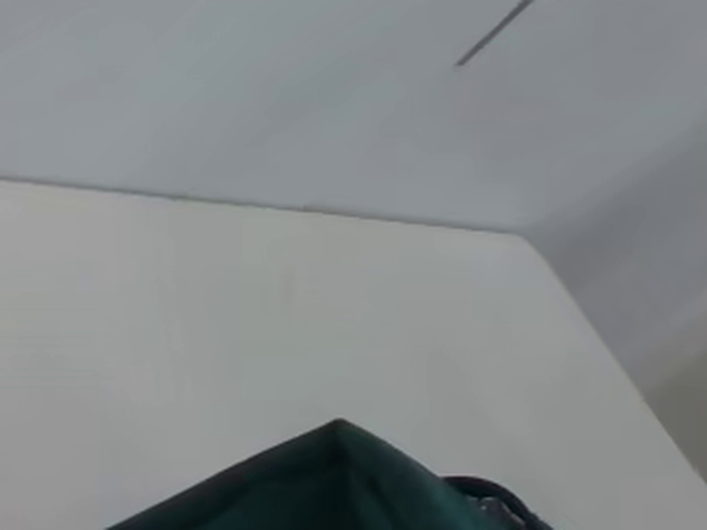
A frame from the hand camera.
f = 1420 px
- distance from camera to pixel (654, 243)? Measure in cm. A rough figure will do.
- 109 centimetres, roughly.
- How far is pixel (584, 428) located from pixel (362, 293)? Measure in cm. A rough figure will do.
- It's about 18 centimetres.
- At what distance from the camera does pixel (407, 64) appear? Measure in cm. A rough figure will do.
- About 62 centimetres.
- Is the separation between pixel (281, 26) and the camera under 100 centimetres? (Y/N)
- Y
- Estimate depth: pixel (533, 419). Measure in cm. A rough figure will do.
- 77 centimetres or so.
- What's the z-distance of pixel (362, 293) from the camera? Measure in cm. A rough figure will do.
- Around 71 centimetres.
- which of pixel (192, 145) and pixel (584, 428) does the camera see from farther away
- The farther one is pixel (584, 428).
